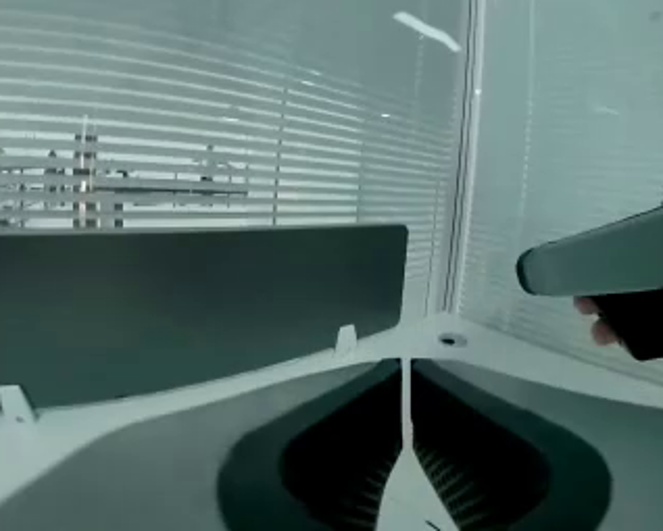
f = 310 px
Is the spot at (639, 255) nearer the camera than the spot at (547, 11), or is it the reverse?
The nearer one is the spot at (639, 255).
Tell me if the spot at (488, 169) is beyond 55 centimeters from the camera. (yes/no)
Yes
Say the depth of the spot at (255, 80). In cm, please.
It's roughly 44.3 centimeters from the lens.
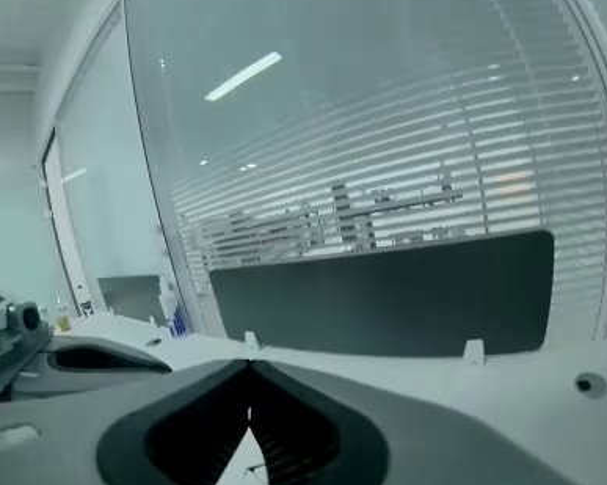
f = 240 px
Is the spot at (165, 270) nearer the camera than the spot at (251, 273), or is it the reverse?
The nearer one is the spot at (251, 273).
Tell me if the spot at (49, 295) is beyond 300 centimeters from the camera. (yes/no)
No
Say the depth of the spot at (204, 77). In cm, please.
It's roughly 54.5 centimeters from the lens.
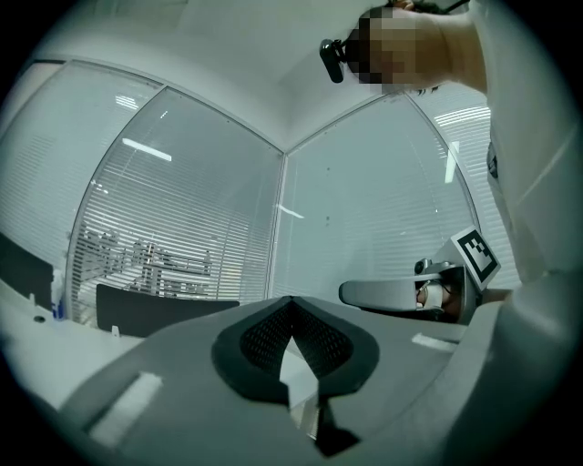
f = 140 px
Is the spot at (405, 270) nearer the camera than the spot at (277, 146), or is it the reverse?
The nearer one is the spot at (405, 270).
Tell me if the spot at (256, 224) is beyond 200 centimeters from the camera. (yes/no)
No
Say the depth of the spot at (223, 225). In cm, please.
It's roughly 81.0 centimeters from the lens.
